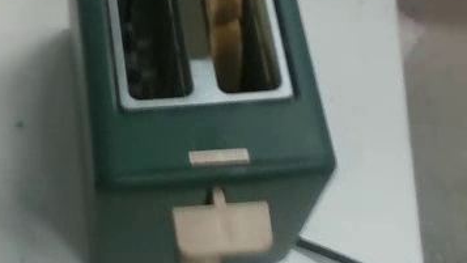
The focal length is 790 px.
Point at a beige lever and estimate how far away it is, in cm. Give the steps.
Location: (221, 236)
Endpoints: (178, 247), (269, 210)
Span in pixels = √((269 - 178)² + (247 - 210)²) = 98 px
True span ≈ 5.4 cm
Depth = focal length × true span / span in pixels = 790 × 5.4 / 98 = 43.5 cm
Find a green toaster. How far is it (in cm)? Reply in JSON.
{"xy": [196, 124], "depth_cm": 42.2}
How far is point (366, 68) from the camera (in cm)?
62.8
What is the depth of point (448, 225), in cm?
120.5
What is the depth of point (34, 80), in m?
0.615
